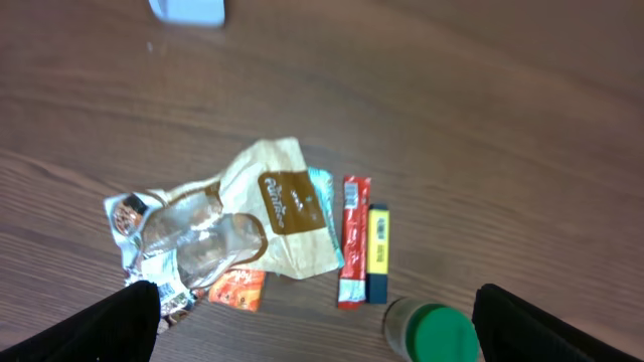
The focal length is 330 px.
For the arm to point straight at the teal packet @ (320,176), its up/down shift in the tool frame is 8.2 cm down.
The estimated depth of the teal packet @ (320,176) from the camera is 37.8 cm.
